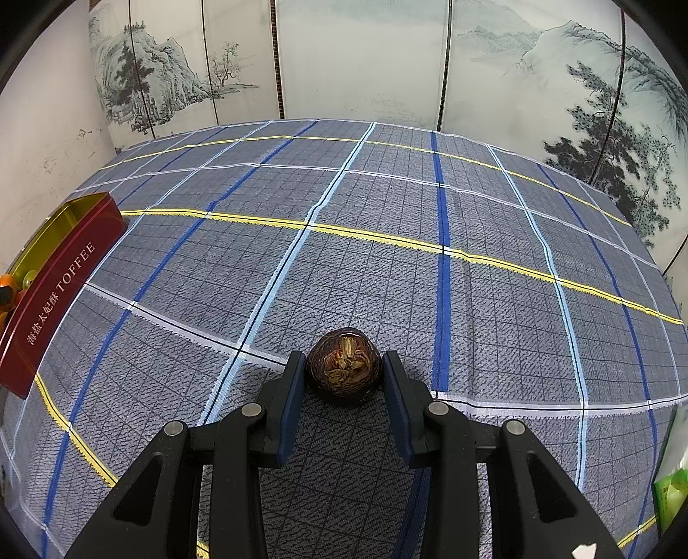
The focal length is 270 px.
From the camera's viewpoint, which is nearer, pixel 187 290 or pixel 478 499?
pixel 478 499

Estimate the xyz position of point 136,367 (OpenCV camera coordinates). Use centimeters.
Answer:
(-12.7, 4.7, 12.3)

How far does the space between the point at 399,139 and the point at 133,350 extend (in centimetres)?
41.0

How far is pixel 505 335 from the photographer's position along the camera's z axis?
0.136 m

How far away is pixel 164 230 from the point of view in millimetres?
209

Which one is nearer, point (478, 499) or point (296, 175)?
point (478, 499)

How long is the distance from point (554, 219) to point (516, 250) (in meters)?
0.118

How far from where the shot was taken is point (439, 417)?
7.1 cm

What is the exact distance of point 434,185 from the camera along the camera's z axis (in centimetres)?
24.6

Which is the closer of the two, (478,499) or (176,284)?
(478,499)

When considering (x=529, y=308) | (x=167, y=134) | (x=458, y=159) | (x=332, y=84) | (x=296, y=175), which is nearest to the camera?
(x=529, y=308)

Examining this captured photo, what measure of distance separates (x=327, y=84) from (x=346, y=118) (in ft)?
0.428

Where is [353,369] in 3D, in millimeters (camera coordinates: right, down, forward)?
(5, 32, 106)

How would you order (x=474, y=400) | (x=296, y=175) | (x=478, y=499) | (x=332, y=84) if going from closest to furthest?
(x=478, y=499) < (x=474, y=400) < (x=296, y=175) < (x=332, y=84)

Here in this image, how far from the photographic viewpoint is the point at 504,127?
1.726ft

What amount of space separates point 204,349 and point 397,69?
797 millimetres

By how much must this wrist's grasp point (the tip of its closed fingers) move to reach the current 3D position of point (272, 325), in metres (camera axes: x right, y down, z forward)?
(-0.040, -0.017, 0.015)

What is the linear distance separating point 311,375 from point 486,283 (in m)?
0.130

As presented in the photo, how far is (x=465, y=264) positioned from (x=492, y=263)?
0.025 metres

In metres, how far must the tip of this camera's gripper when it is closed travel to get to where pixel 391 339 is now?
0.029

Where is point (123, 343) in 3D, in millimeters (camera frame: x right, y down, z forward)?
(-149, 35, 132)

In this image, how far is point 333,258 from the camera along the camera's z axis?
0.583ft

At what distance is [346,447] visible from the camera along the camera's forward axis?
0.336 ft

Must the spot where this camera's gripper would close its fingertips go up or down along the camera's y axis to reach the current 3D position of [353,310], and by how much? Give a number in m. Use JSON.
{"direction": "up", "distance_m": 0.026}

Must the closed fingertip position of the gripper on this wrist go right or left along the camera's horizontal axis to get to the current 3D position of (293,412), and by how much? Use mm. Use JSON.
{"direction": "left", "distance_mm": 18}

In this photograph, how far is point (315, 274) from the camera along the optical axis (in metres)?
0.168

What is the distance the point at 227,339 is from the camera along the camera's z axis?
138 mm
